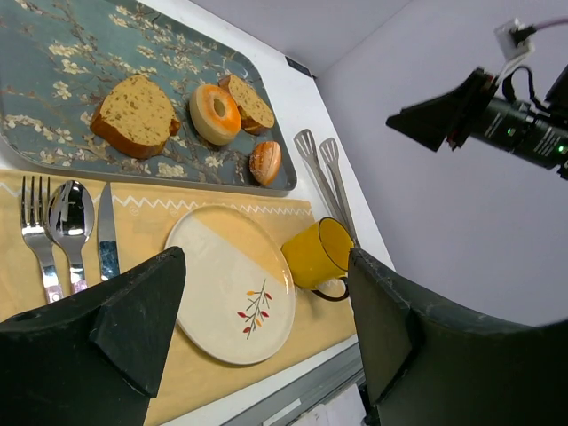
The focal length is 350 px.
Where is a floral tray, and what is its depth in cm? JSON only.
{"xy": [67, 51], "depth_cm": 41.2}
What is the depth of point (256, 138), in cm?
62.4
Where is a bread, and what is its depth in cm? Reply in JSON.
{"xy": [135, 119], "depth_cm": 41.2}
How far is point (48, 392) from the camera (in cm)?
6.4
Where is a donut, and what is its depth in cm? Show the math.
Position in the image: (214, 111)
Edges: (200, 85), (229, 142)
Span in the image = sqrt((229 - 200)^2 + (142 - 85)^2) = 64 px
True span ≈ 9.3 cm
Depth = focal length * true span / span in the image = 350 * 9.3 / 64 = 50.9 cm
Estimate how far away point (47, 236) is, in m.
0.312
